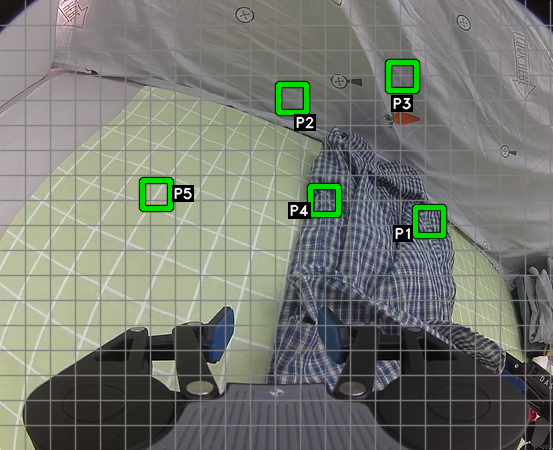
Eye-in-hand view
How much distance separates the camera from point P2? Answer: 382 millimeters
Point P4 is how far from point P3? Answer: 272 millimeters
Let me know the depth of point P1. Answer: 375 millimeters
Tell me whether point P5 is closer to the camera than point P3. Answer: yes
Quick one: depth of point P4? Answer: 293 millimeters
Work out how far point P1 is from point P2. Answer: 310 millimeters
